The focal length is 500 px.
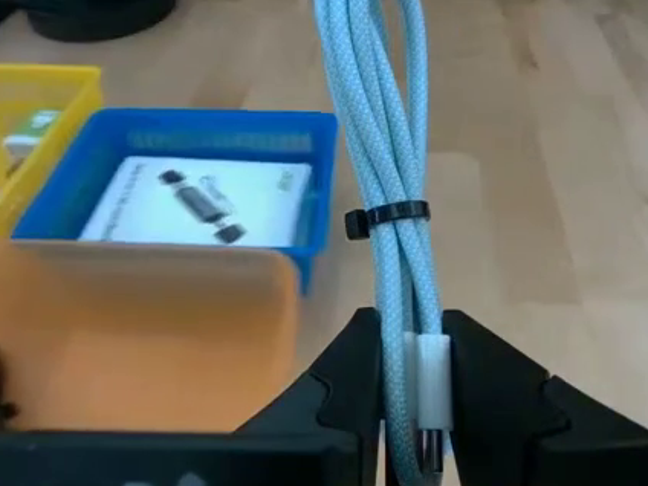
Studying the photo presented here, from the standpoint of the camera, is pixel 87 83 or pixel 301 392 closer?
pixel 301 392

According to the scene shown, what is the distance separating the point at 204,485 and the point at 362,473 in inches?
1.39

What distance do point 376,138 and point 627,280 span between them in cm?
25.0

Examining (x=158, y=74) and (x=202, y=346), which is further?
(x=158, y=74)

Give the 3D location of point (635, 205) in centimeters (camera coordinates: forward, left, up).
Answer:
(31.7, -20.7, 2.5)

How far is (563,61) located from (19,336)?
1.547 ft

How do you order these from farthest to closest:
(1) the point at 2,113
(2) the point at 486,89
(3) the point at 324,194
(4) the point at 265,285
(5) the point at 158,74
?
(5) the point at 158,74
(2) the point at 486,89
(1) the point at 2,113
(3) the point at 324,194
(4) the point at 265,285

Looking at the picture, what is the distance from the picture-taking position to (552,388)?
6.7cm

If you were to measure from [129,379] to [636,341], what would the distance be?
0.867ft

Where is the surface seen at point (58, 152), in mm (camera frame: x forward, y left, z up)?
(313, 163, 56)

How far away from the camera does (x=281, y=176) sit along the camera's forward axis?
305 millimetres

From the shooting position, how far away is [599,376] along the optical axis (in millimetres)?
240

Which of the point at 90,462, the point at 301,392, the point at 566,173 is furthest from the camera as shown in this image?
the point at 566,173

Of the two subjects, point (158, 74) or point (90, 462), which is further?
point (158, 74)

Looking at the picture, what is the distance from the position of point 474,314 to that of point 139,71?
1.212ft

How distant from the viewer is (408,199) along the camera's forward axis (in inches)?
3.80

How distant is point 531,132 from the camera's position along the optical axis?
1.226ft

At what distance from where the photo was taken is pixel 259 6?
53.9 centimetres

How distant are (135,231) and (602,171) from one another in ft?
1.025

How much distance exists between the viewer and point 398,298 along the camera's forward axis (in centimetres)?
9.3

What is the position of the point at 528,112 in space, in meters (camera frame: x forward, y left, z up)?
(0.392, -0.166, 0.106)

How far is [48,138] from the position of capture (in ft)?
0.985

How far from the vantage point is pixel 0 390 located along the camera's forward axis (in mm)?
243
